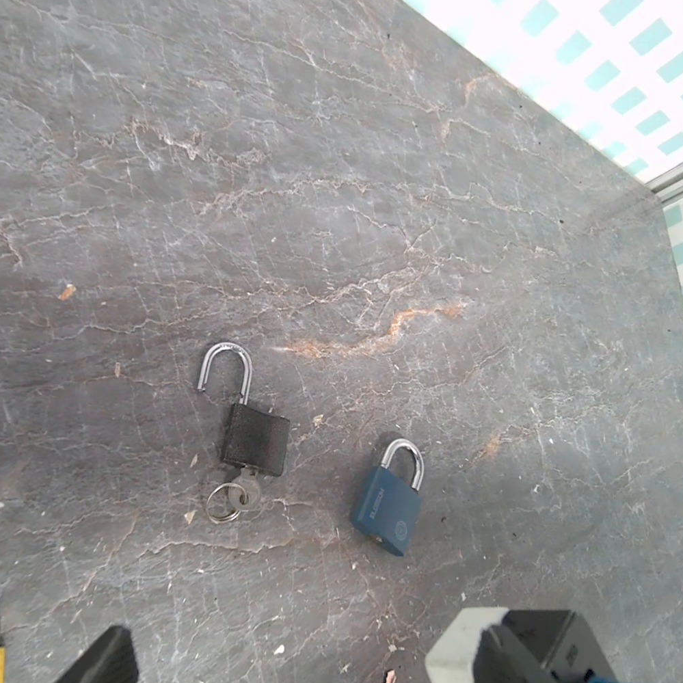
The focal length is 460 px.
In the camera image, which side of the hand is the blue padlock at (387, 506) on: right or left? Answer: right
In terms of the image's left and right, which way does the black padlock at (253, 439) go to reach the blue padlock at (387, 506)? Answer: right
